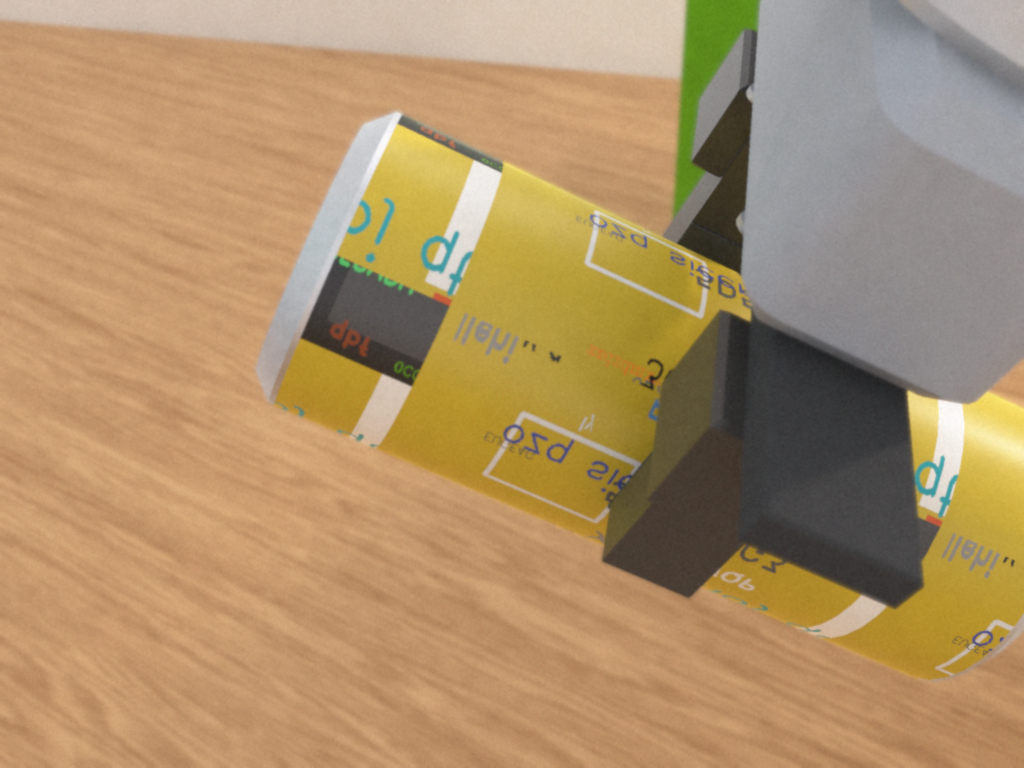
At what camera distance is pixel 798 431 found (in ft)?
0.427

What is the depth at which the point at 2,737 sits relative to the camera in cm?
139.3

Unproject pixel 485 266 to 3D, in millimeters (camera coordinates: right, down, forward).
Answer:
(-4, -18, 173)

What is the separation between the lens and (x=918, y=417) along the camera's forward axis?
7.38 inches

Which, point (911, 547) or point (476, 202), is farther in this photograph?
point (476, 202)

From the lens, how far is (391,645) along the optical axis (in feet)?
4.909

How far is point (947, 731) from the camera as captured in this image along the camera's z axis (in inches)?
53.78

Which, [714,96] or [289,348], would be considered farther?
[714,96]

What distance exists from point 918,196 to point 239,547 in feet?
5.290

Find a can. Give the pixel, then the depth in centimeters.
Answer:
(565, 370), 17.5 centimeters

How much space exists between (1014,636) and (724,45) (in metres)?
1.720

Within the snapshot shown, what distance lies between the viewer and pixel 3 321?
7.117ft

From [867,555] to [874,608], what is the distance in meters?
0.074

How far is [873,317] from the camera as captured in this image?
131 millimetres

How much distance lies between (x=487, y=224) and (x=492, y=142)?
2.663 m

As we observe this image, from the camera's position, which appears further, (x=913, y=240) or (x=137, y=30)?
(x=137, y=30)

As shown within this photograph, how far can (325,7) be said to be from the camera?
3.280 metres

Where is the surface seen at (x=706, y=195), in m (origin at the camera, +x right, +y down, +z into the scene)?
(0.035, -0.034, 0.207)
